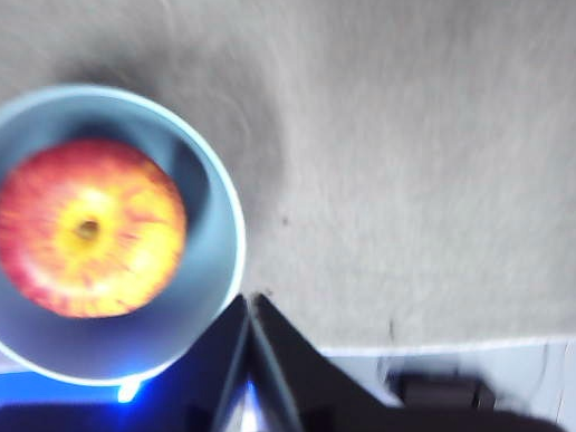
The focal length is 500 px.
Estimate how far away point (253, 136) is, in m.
0.25
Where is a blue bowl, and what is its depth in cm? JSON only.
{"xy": [80, 351], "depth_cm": 22.1}
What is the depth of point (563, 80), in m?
0.24
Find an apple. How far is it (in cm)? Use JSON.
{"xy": [88, 217], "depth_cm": 19.2}
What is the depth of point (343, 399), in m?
0.08
